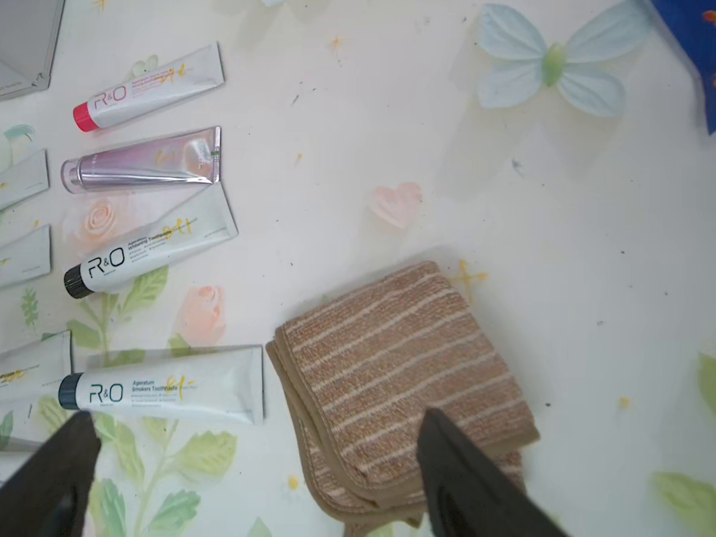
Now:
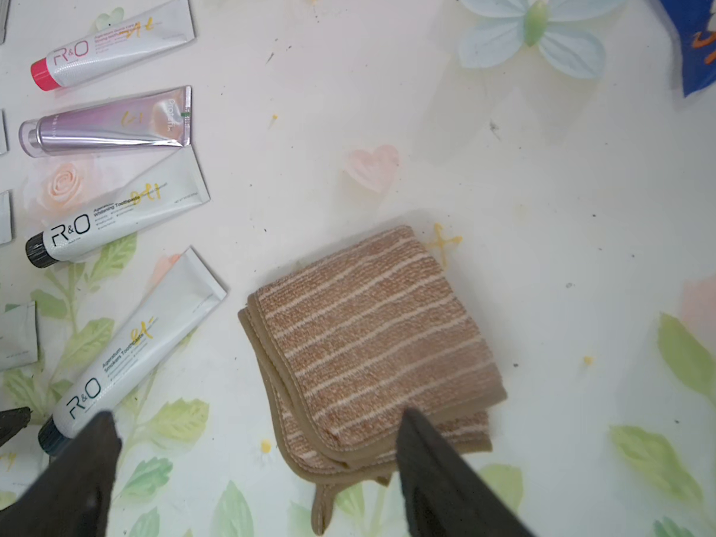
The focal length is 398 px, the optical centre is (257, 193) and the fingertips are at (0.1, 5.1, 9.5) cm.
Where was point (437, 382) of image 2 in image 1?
[466, 419]
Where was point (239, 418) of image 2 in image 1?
[267, 453]
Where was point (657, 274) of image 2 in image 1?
[693, 314]
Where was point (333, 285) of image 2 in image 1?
[359, 320]
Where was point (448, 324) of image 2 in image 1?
[476, 360]
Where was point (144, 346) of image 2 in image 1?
[173, 378]
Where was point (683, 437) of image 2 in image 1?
out of view
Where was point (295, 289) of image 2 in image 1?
[321, 322]
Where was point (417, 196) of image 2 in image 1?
[441, 232]
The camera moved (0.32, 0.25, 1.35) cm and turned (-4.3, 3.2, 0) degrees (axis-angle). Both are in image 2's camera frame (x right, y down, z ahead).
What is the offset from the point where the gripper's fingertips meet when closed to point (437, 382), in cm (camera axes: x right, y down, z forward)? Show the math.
Match in image 1: (466, 419)
Lens distortion: small
With the camera's turn undone = (466, 419) rotated by (4.3, -3.2, 0) degrees = (431, 376)
Parallax in x = 431 - 437 = -6 px, too small to triangulate
Depth by eye: about 22.7 cm
Right of the camera: about 10.3 cm
Down from the camera: about 10.0 cm
Offset = (right, down, depth) - fingertips = (10.3, 10.0, 22.7) - (0.1, 5.1, 9.5) = (10.2, 4.9, 13.2) cm
Between the fingers? no
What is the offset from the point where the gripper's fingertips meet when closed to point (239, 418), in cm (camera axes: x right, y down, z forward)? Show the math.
Match in image 1: (267, 453)
Lens distortion: small
With the camera's turn undone = (267, 453) rotated by (4.3, -3.2, 0) degrees = (245, 412)
Parallax in x = 245 - 239 = 6 px, too small to triangulate
Depth by eye: about 27.9 cm
Right of the camera: about -1.3 cm
Down from the camera: about 14.7 cm
Offset = (right, down, depth) - fingertips = (-1.3, 14.7, 27.9) - (0.1, 5.1, 9.5) = (-1.4, 9.6, 18.4) cm
Between the fingers? no
